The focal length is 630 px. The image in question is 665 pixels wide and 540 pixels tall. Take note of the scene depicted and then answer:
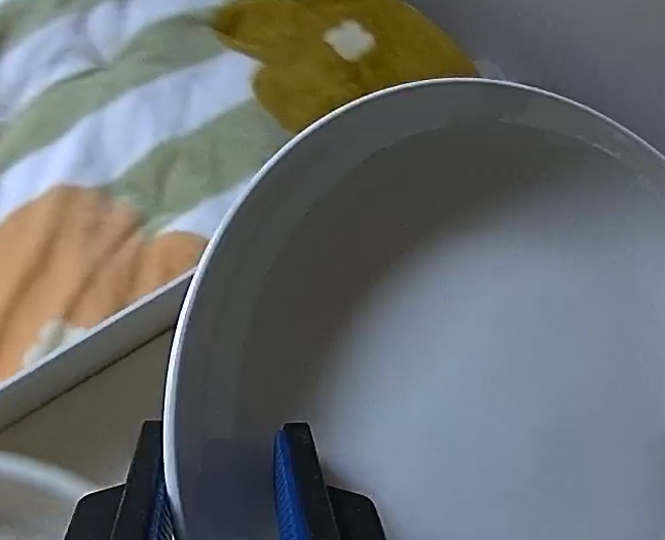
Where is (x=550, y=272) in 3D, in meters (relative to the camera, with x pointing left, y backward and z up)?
(-0.056, -0.153, 0.000)

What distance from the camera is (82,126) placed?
471 millimetres

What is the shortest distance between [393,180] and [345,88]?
0.43 m

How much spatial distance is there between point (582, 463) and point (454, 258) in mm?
59

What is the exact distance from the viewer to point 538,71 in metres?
0.69

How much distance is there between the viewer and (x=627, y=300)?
0.517 ft

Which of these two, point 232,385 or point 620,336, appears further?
point 620,336

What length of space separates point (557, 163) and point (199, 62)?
1.450ft

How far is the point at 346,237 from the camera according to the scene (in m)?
0.14

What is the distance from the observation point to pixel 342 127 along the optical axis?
0.13 m

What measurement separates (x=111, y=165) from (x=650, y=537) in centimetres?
43.7

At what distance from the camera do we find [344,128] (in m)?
0.14

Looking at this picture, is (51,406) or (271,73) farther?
(271,73)

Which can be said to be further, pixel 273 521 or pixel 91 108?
pixel 91 108

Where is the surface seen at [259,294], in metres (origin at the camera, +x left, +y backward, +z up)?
(0.014, -0.121, -0.005)

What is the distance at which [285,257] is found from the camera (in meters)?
0.13

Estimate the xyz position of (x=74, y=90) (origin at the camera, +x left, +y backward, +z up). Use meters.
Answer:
(0.215, -0.490, 0.156)

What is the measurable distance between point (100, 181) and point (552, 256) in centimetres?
38.2

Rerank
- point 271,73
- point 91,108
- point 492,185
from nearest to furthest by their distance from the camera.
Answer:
point 492,185, point 91,108, point 271,73

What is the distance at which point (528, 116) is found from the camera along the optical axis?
152 mm

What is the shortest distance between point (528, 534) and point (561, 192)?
84 millimetres

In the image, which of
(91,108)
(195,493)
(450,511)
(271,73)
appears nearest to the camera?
(195,493)

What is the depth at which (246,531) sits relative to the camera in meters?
0.10
